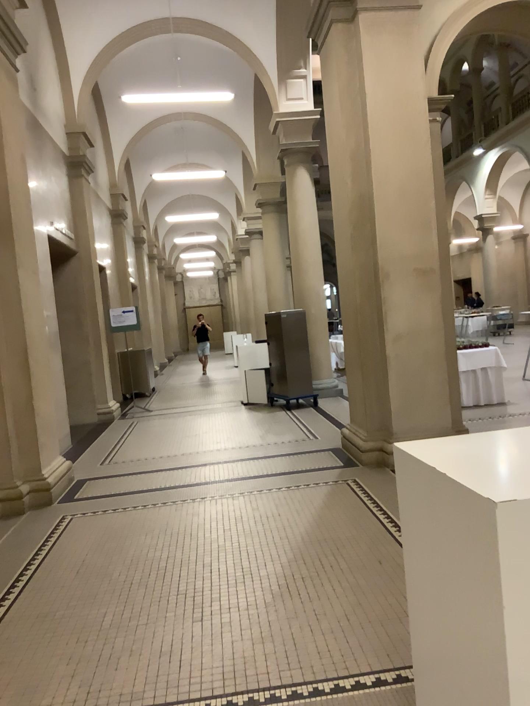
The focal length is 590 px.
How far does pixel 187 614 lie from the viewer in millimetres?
2842

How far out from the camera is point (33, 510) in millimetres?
4902

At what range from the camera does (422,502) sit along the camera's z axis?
5.05ft

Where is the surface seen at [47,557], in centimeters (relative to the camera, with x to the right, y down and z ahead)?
(-140, 132, 377)

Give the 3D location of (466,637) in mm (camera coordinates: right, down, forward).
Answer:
(458, 654, 1350)

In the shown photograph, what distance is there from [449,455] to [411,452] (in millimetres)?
128

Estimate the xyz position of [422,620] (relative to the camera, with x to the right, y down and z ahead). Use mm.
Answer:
(430, 743, 1628)

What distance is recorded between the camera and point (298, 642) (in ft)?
8.30

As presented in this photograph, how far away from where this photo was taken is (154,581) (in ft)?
10.6

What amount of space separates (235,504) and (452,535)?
3.22 metres

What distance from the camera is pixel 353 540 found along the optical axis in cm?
358

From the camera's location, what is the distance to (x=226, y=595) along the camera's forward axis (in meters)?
3.00

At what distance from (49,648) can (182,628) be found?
23.6 inches

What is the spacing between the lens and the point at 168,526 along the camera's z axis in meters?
4.09

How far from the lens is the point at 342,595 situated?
290cm
